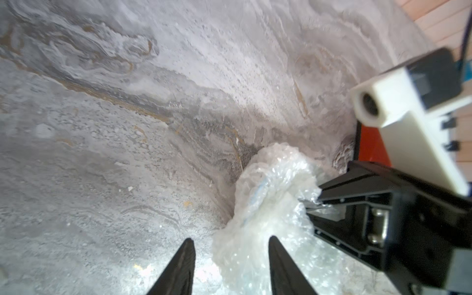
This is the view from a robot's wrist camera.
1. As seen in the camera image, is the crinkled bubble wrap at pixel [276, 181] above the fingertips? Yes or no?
yes
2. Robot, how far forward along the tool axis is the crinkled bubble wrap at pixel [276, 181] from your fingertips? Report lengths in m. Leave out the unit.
0.051
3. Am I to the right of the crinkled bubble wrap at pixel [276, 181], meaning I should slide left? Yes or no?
no
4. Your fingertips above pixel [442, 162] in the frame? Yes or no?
no
